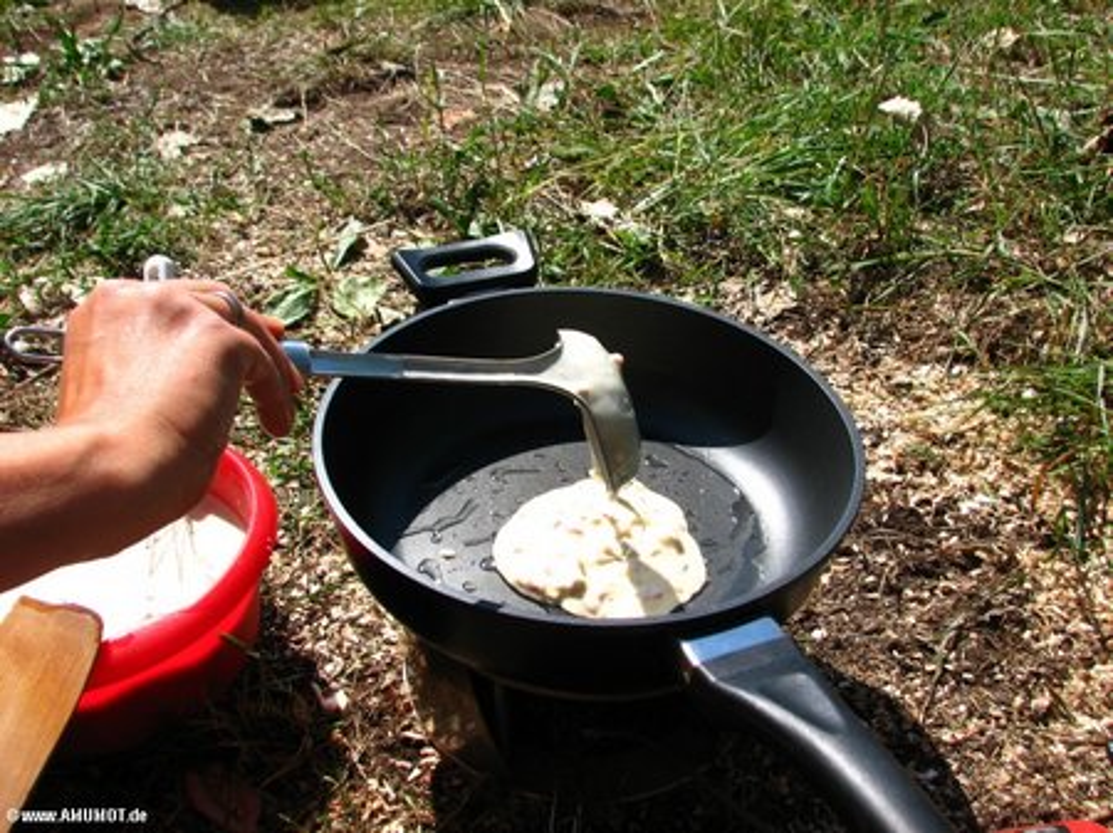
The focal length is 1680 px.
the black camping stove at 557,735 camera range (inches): 37
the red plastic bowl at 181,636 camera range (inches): 37
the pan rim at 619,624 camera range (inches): 31
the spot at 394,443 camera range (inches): 41
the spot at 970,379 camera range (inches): 48
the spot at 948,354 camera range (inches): 49
